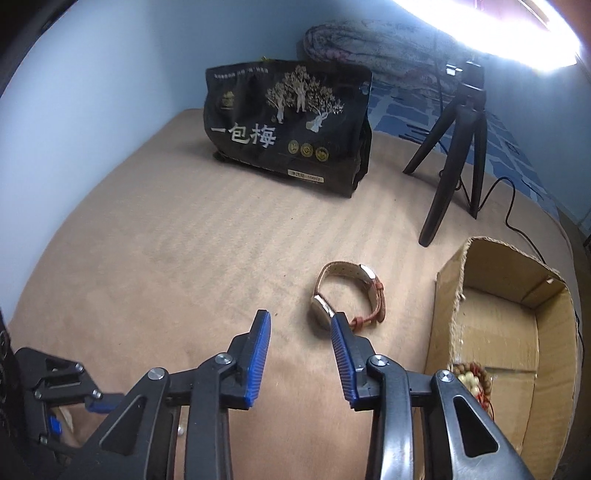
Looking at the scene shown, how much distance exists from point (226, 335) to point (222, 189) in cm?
18.9

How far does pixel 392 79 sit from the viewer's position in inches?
25.58

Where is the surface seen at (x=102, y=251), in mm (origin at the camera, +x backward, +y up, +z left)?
(-232, 8, 275)

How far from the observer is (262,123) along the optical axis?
24.7cm

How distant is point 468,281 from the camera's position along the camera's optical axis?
6.70 inches

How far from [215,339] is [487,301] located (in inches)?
10.08

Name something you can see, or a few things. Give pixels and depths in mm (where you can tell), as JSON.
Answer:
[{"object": "ring-light tripod", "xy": [458, 148]}, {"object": "blue wall", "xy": [92, 92]}, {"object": "watch", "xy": [349, 295], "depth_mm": 188}, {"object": "tan blanket", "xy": [185, 259], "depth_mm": 218}, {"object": "rolled quilt", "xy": [369, 48]}]

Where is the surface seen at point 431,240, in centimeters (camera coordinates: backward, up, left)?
(-21.7, 1.8, -14.7)

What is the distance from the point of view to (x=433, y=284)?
18.9cm

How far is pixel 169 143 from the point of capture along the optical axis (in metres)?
0.387

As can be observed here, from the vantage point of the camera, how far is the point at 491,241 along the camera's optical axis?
0.133 metres

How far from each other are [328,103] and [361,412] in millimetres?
281

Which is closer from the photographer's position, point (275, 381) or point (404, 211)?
point (275, 381)

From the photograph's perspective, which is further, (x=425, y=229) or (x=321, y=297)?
(x=425, y=229)

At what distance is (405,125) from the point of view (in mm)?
426

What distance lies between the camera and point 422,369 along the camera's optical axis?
145 mm

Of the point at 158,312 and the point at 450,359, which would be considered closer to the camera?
the point at 450,359

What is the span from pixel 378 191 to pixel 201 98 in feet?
1.907
